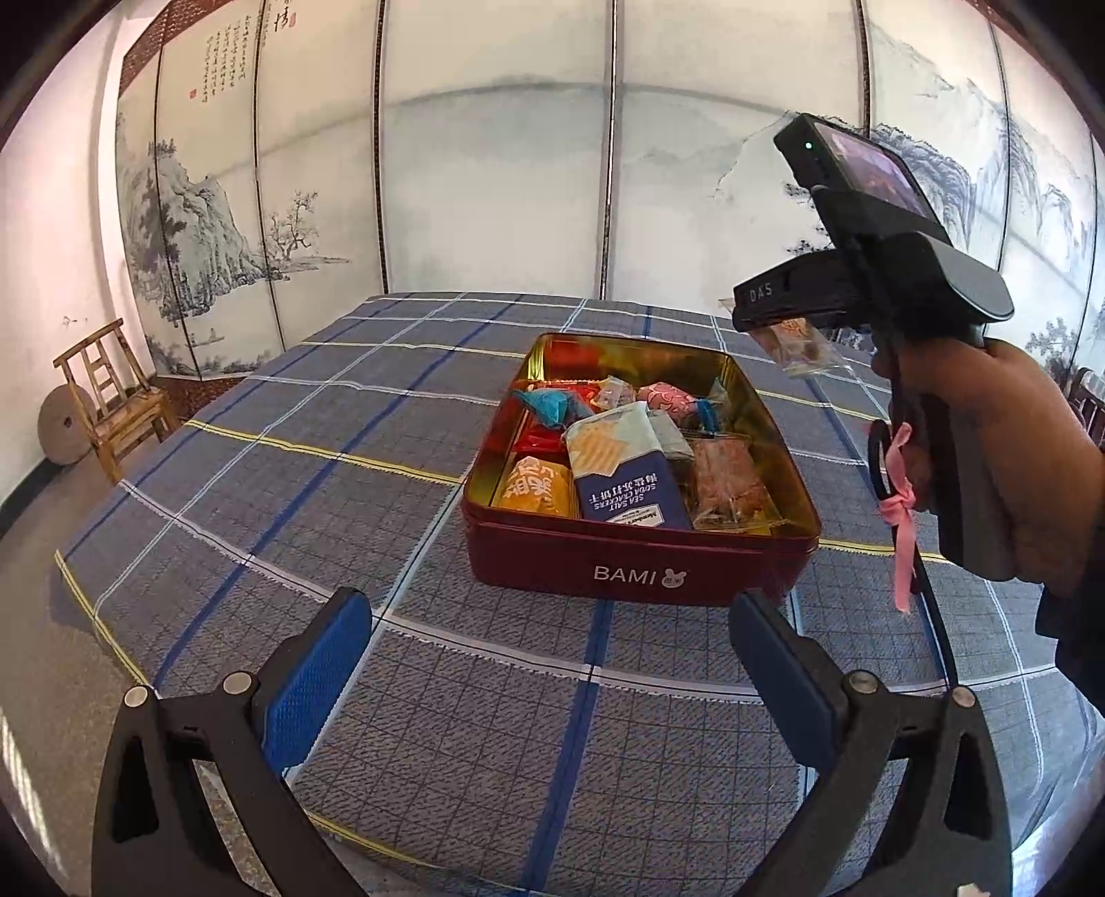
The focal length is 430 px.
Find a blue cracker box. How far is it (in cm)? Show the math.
Location: (623, 475)
Edges: (578, 494), (668, 463)
Size in the image = √((668 - 578)² + (494 - 463)²) = 95 px
Real size ≈ 5.4 cm
Distance from the camera = focal length · real size / size in the image = 430 · 5.4 / 95 = 24.4 cm
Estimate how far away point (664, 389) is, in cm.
33.3
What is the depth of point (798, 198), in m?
0.577
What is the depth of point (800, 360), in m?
0.221
